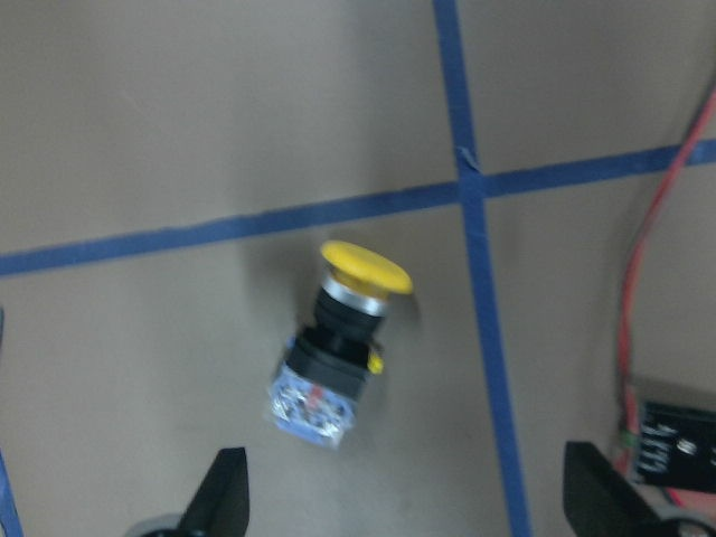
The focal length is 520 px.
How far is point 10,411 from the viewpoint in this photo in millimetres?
243

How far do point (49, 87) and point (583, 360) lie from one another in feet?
0.873

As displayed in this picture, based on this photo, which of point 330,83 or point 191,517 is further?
point 330,83

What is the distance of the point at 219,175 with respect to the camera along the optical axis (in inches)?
9.00

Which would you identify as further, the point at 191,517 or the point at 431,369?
the point at 431,369

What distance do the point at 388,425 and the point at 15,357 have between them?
176mm

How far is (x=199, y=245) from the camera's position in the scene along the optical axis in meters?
0.232

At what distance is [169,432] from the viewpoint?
243 mm

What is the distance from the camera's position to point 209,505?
11.6 centimetres

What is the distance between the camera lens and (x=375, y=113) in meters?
0.225

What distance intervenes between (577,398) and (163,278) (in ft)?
0.648

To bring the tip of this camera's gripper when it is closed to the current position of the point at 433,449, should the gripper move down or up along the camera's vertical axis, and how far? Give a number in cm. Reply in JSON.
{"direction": "down", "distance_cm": 2.6}

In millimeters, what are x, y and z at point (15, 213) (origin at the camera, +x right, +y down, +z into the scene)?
(-155, -26, 231)

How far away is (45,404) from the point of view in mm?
242

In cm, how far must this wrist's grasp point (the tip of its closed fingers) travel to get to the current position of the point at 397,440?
8.6

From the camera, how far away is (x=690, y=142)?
224 mm

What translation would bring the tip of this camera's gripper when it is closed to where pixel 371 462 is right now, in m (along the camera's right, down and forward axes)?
(-0.007, 0.033, 0.085)

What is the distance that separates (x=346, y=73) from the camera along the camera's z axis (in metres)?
0.224

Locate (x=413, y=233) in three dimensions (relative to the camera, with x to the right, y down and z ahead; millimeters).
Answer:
(23, -17, 232)

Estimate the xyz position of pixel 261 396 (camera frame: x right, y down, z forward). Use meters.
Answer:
(-0.046, 0.059, 0.241)

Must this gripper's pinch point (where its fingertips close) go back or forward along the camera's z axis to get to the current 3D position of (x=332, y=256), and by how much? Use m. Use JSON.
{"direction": "forward", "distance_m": 0.051}

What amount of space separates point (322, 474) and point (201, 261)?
0.115 metres

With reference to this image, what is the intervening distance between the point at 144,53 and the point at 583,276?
21.5 cm

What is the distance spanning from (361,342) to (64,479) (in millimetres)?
162

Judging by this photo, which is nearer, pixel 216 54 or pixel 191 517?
pixel 191 517
